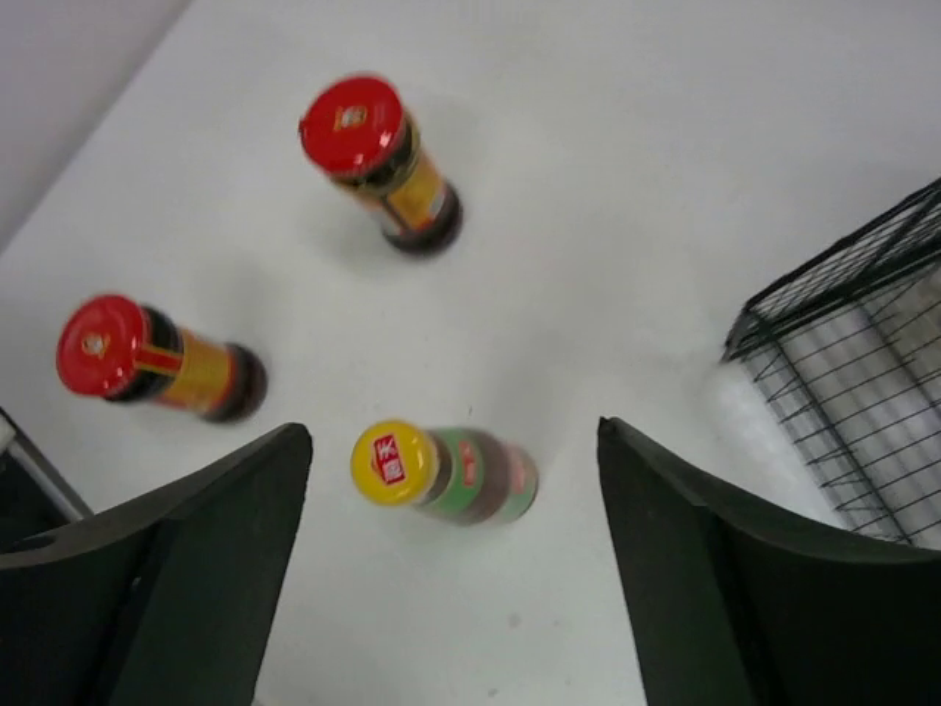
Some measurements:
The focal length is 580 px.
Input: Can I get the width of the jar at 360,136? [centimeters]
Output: Approximately 5.5 centimetres.
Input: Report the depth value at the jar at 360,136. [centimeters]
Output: Approximately 33.1 centimetres.
